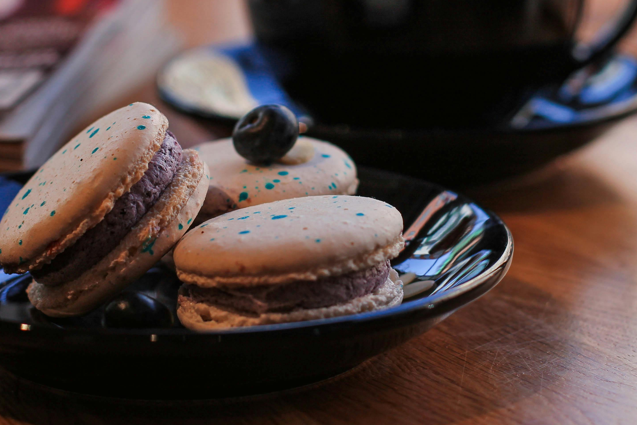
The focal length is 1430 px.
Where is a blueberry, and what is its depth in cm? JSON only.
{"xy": [136, 312], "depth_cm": 31.9}
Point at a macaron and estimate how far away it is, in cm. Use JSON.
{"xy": [289, 263], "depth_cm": 30.4}
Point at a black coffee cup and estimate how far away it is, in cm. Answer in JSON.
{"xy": [425, 8], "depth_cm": 42.3}
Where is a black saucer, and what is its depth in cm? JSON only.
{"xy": [163, 353], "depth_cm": 28.9}
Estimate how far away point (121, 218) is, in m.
0.323
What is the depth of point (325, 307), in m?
0.309
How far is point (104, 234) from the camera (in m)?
0.321
